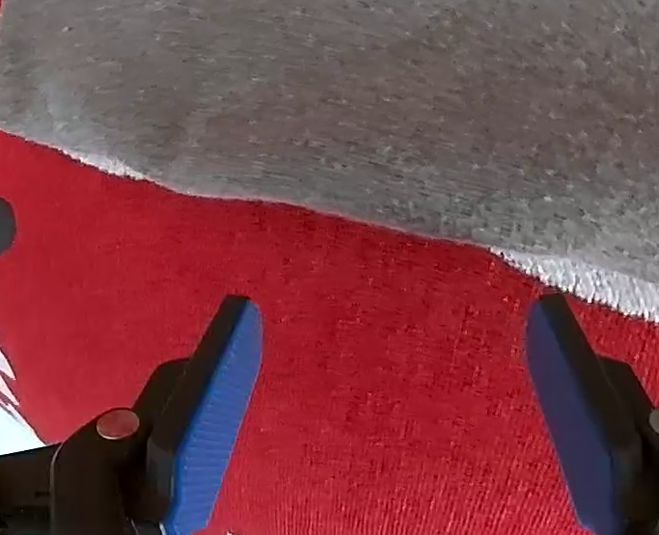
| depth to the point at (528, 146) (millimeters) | 110 |
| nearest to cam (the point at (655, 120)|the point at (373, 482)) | point at (655, 120) |
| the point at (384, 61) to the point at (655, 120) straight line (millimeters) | 60 |
